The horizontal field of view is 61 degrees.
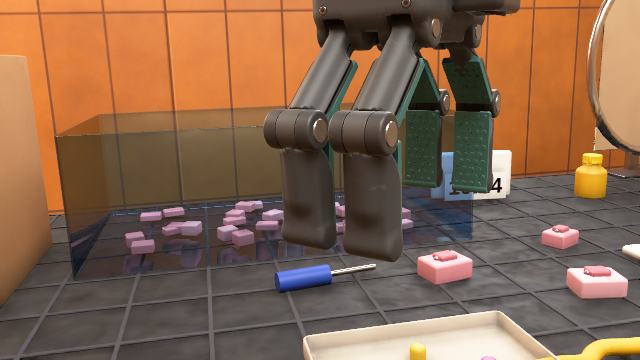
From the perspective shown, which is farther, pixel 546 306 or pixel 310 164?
pixel 546 306

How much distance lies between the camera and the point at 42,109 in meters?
1.648

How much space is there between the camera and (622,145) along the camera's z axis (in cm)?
129.0

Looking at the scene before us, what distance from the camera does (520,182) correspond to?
4.272ft

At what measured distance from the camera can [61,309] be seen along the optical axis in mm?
688

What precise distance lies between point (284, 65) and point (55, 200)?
843 mm

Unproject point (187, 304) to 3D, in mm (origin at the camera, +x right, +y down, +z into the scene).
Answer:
(-169, 159, 692)

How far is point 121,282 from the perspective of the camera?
2.523 ft

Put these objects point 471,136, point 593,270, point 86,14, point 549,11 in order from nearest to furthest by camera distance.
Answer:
1. point 471,136
2. point 593,270
3. point 86,14
4. point 549,11

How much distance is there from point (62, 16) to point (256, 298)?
129.9cm

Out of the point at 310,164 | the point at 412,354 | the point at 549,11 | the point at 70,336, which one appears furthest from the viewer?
the point at 549,11

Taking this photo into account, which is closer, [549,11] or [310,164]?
[310,164]

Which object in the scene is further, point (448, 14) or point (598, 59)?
point (598, 59)

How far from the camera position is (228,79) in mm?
1746

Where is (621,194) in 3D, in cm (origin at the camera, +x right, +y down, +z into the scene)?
(64.7, 3.1, 116.5)

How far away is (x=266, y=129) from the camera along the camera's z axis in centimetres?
21.2

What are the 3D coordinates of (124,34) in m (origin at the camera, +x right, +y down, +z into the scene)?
(-0.595, -0.443, 1.654)

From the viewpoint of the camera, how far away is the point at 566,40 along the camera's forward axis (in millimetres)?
1971

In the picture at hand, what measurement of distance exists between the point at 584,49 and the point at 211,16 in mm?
1344

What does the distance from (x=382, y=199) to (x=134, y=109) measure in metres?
1.638

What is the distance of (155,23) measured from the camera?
1.666m

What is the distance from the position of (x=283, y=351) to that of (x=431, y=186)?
324 mm

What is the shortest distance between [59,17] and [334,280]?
1.324 metres
